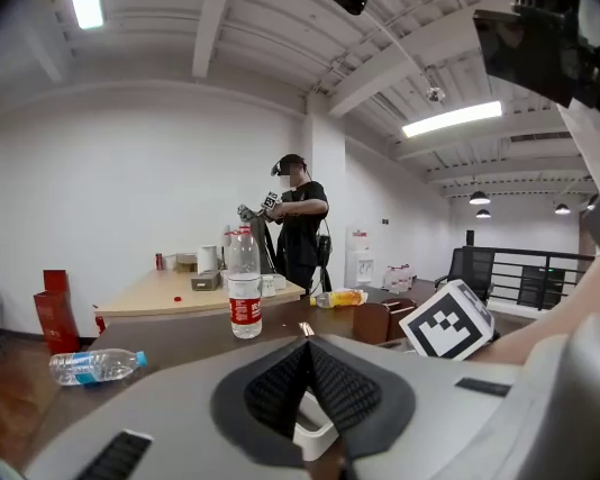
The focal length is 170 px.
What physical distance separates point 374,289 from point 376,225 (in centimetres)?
204.4

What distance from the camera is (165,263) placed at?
4.017ft

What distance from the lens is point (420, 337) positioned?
117 mm

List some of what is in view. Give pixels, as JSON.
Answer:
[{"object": "white container", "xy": [315, 420]}]

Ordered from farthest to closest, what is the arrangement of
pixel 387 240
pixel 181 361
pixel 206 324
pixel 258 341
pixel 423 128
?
pixel 387 240, pixel 423 128, pixel 206 324, pixel 258 341, pixel 181 361

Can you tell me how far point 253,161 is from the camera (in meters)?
1.62

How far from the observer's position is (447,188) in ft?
13.34

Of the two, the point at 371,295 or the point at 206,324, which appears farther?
the point at 371,295

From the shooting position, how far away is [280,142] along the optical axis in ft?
5.75

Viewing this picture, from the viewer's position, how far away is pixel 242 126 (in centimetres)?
152.3

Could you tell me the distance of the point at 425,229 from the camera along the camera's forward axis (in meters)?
3.65

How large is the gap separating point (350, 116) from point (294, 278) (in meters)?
2.46

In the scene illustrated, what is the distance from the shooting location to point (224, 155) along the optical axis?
146.3 centimetres

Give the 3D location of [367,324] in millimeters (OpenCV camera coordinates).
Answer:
(183, 223, 401)

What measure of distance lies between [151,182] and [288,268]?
138.0 cm

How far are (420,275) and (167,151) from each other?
16.925 feet

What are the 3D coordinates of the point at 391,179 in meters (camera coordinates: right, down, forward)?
(1.660, -1.123, 2.806)

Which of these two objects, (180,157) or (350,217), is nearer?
(180,157)
